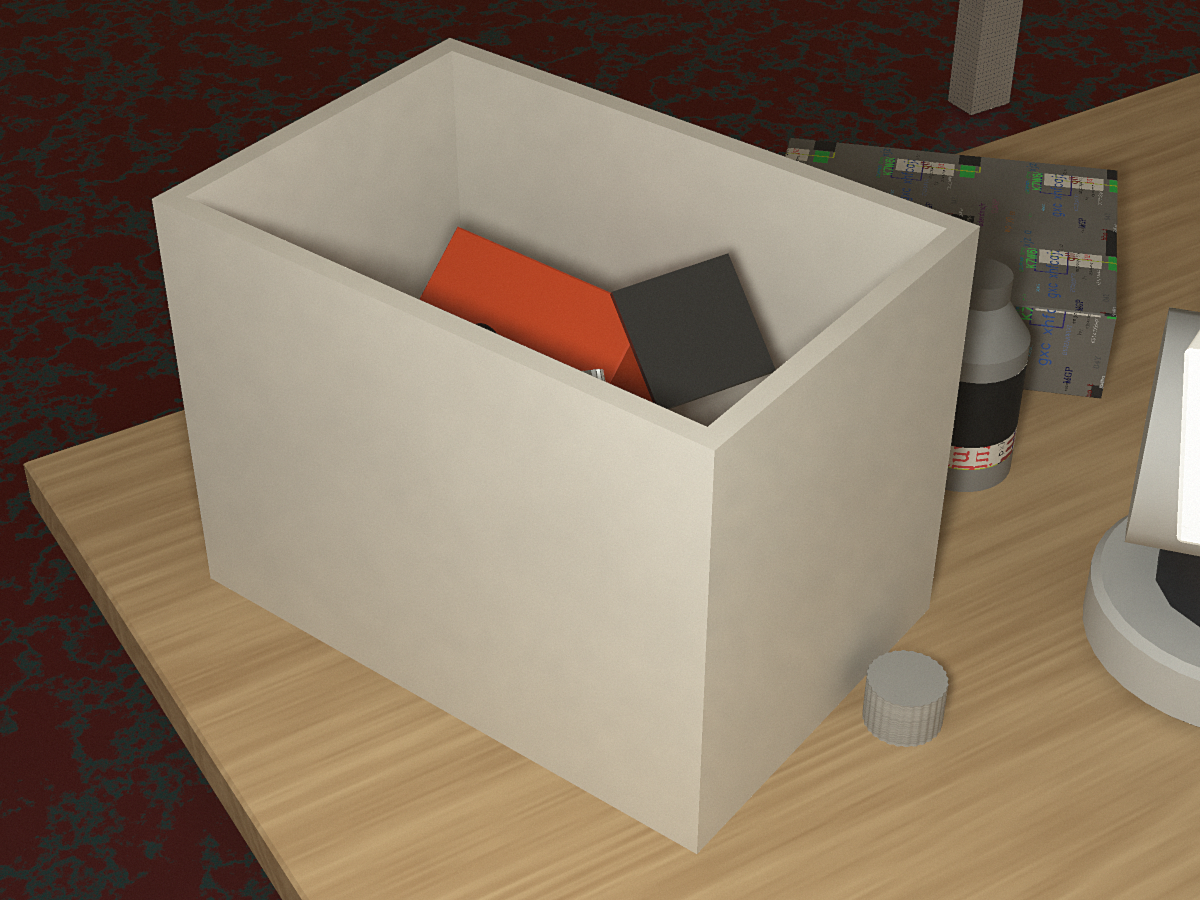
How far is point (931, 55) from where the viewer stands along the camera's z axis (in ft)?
11.081

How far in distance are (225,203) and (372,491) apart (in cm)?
14.7

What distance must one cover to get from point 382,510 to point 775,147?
2317 millimetres

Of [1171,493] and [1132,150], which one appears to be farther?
[1132,150]

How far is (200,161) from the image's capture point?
3.091 meters

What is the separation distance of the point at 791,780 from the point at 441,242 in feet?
1.115

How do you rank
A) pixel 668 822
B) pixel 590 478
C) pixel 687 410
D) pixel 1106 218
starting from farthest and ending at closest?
pixel 1106 218 > pixel 687 410 > pixel 668 822 > pixel 590 478

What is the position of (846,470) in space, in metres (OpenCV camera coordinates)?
(0.104, 0.009, 0.849)

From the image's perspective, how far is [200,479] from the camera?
38.46 inches

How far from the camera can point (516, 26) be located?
346.5 cm

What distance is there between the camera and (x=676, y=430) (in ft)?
2.461

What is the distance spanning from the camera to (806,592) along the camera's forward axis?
86.3 centimetres

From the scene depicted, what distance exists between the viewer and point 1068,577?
101.9 cm

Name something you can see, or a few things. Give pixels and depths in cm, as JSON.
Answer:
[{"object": "tile", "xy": [692, 332], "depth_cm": 88.0}]

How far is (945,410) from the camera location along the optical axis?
916 millimetres

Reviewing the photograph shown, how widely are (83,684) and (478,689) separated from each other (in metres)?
1.368

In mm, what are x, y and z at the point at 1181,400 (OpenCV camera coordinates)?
(251, -21, 872)

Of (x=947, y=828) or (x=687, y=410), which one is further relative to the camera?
(x=687, y=410)
